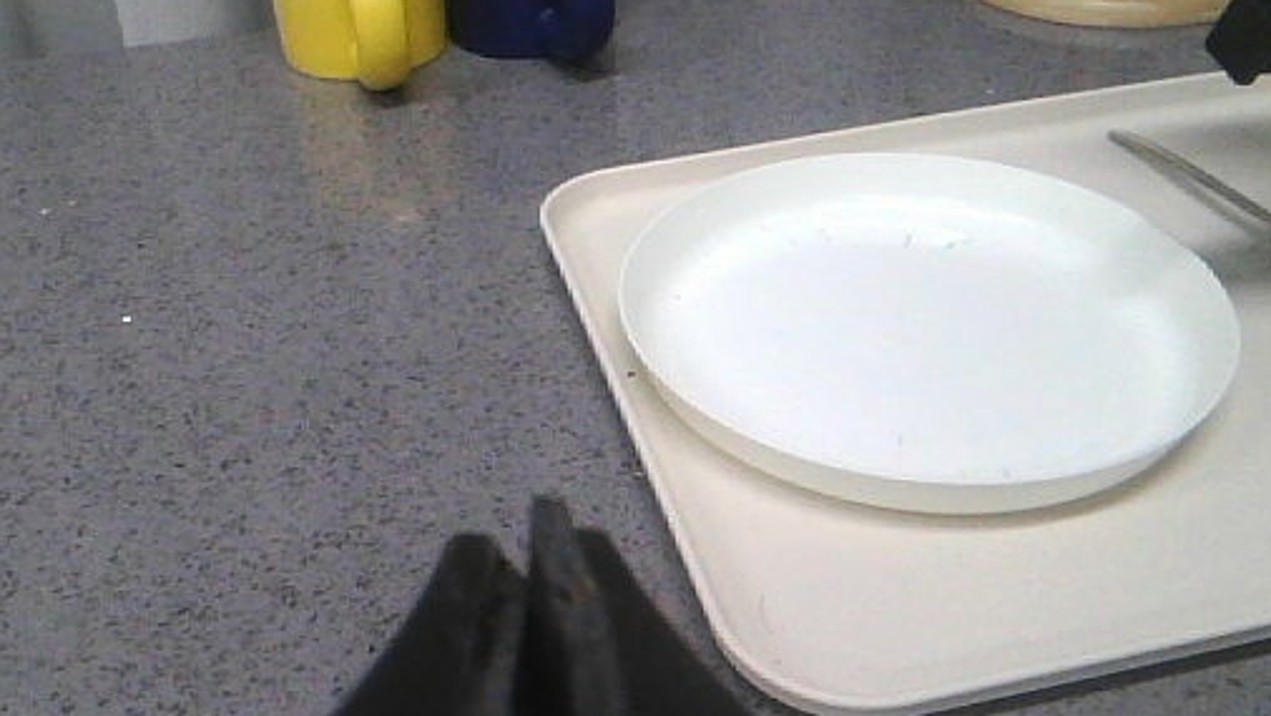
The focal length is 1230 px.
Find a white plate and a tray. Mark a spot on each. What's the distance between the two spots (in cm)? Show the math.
White plate: at (913, 332), depth ≈ 40.7 cm
Tray: at (862, 614), depth ≈ 31.4 cm
Gap in the image plane ≈ 8.3 cm
Depth gap = 40.7 - 31.4 = 9.3 cm
Distance = √(gap in the image plane² + depth gap²) = √(8.3² + 9.3²) = 12.5 cm
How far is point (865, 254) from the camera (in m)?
0.448
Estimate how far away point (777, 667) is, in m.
0.302
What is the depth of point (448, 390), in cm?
40.2
